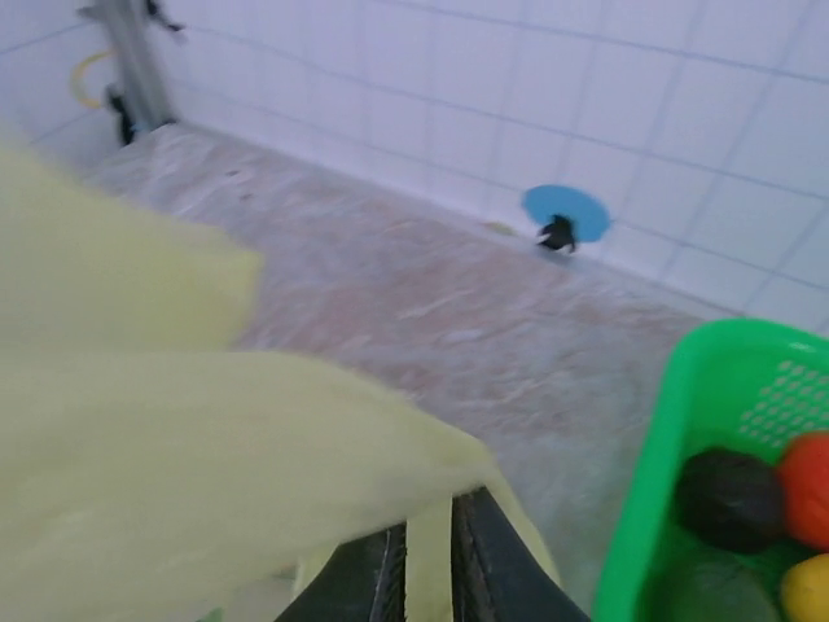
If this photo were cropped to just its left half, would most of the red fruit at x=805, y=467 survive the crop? No
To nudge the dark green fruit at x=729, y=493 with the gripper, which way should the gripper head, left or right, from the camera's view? Right
